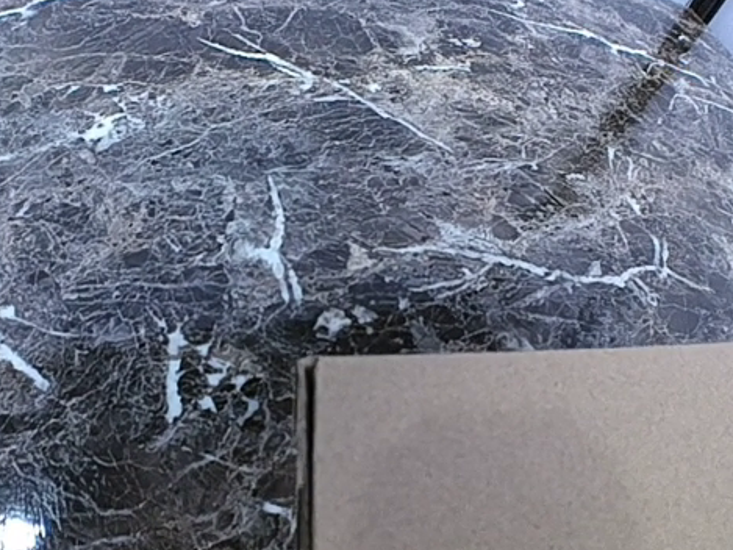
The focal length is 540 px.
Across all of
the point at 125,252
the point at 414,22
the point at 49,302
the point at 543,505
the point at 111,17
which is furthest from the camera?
the point at 414,22

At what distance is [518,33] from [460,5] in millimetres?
52

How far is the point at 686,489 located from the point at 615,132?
1.140ft

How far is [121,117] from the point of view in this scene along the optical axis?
26.1 centimetres

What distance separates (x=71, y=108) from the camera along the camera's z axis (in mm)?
258

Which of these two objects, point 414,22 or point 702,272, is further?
point 414,22

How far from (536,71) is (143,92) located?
0.277m

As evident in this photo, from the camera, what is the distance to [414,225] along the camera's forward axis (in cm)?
26.8

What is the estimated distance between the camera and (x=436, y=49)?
0.355 metres

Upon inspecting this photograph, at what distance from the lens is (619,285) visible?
284 millimetres

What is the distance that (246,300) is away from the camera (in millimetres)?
226

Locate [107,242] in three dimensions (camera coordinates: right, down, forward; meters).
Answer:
(-0.117, -0.016, 0.223)

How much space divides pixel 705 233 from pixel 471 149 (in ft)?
0.620

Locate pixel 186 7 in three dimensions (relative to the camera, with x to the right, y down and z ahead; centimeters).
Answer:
(-11.8, -18.6, 32.3)

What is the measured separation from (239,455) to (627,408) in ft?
0.494

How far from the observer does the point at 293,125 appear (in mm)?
284

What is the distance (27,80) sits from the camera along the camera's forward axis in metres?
0.262

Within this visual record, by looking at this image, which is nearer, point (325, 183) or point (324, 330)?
point (324, 330)

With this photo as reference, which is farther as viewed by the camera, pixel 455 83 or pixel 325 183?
pixel 455 83

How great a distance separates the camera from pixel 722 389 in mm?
89

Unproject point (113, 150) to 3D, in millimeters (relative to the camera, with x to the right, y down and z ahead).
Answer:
(-128, -66, 250)

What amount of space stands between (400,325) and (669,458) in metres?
0.165

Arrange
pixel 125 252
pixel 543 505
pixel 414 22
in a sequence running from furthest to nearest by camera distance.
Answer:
pixel 414 22 > pixel 125 252 > pixel 543 505
